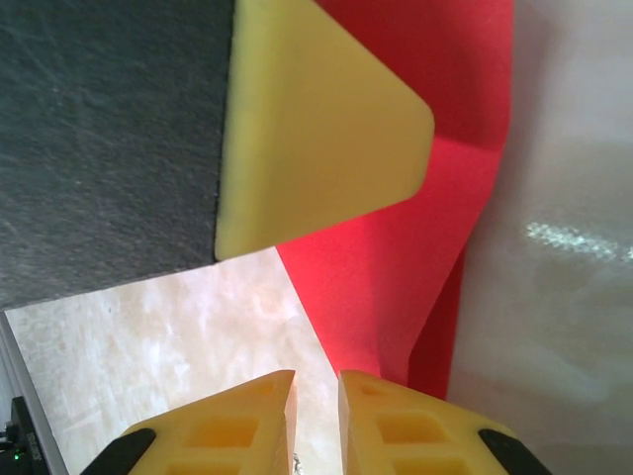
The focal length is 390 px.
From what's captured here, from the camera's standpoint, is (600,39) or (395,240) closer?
(600,39)

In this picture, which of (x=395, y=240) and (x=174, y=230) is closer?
(x=174, y=230)

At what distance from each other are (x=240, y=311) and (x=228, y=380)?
30 mm

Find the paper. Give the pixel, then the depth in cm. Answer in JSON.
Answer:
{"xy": [395, 268], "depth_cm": 9.9}

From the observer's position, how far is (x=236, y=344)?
0.149 metres

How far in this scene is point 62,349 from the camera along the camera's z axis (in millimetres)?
318

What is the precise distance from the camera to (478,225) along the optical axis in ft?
0.281

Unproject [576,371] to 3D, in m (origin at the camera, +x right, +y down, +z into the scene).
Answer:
(0.049, 0.025, 0.073)

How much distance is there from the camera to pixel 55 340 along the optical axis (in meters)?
0.333

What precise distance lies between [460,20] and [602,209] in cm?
4.9

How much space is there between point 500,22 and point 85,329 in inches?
11.97

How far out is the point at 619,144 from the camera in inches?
2.69

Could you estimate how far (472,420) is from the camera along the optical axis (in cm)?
6.6

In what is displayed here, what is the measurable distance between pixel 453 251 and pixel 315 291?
0.045 m

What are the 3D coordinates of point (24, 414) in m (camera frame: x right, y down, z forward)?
(-0.292, 0.172, 0.384)

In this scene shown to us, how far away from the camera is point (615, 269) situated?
69 millimetres

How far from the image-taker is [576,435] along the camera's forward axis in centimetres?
7.3

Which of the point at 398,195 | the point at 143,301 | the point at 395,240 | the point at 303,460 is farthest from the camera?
the point at 143,301
